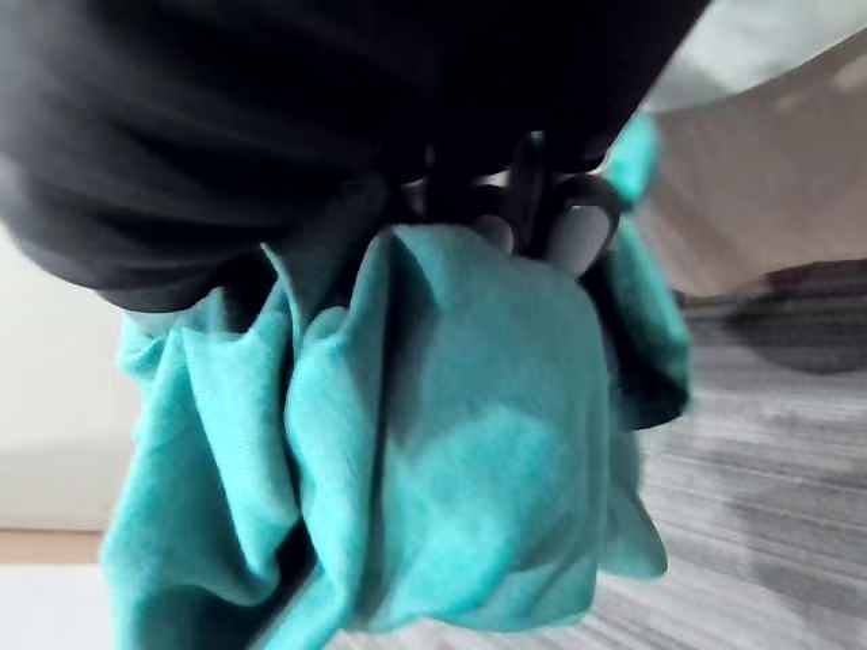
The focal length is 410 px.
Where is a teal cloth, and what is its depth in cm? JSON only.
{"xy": [362, 434], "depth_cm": 6.1}
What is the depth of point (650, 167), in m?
0.134
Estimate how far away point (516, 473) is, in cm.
6.4
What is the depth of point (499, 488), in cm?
6.4
